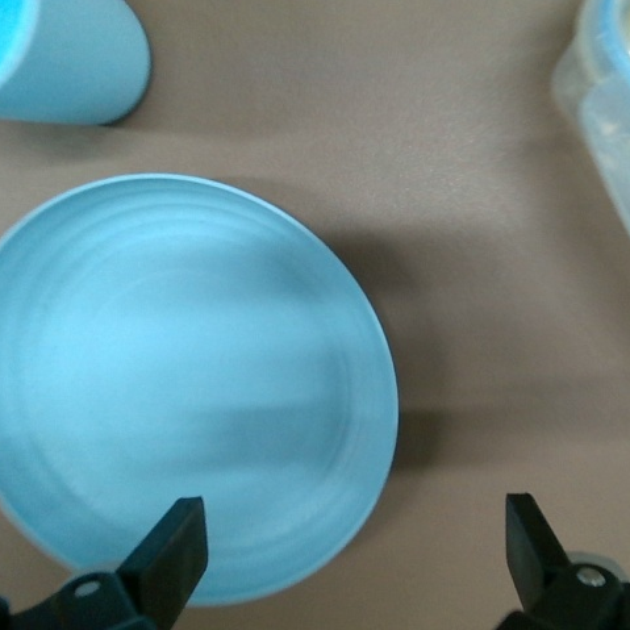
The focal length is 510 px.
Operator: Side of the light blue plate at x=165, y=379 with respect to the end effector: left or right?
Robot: Left, judging by the image.
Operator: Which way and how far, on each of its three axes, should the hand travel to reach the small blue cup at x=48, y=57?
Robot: 9.7 centimetres left, 14.1 centimetres up and 1.2 centimetres forward in the hand's frame.
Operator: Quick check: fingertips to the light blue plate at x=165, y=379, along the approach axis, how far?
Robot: About 8.9 centimetres.
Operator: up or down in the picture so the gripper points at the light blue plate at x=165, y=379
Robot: That's a move up.
